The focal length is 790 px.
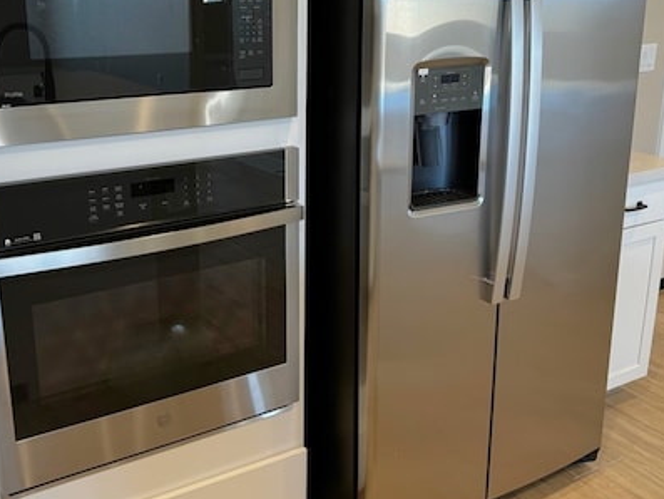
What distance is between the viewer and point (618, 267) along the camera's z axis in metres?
2.39

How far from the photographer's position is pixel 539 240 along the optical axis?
2142 millimetres

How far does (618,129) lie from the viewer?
2181 millimetres

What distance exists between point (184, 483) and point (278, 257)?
612mm

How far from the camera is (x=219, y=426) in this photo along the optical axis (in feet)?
6.50

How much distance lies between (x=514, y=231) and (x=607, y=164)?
15.7 inches

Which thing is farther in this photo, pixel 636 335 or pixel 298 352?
pixel 636 335

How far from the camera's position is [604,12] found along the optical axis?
2.01 metres

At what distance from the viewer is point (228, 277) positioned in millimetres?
1854

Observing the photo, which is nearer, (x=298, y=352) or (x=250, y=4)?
(x=250, y=4)

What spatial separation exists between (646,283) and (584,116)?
929 millimetres

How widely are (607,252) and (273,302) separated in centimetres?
102

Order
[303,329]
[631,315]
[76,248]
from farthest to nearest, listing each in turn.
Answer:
[631,315], [303,329], [76,248]

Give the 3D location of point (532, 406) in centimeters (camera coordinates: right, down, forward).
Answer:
(58, 45, 235)

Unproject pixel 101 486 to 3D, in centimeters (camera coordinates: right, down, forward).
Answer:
(-54, 55, 185)

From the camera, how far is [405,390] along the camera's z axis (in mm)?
2067

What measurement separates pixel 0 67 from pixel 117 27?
0.24m

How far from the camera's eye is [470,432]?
223 cm

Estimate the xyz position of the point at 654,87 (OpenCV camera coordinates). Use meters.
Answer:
(1.48, -0.74, 3.63)

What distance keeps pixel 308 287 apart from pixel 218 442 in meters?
0.47

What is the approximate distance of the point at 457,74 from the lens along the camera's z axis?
6.04 ft

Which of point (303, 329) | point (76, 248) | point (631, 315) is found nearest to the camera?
point (76, 248)

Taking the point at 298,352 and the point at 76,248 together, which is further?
the point at 298,352
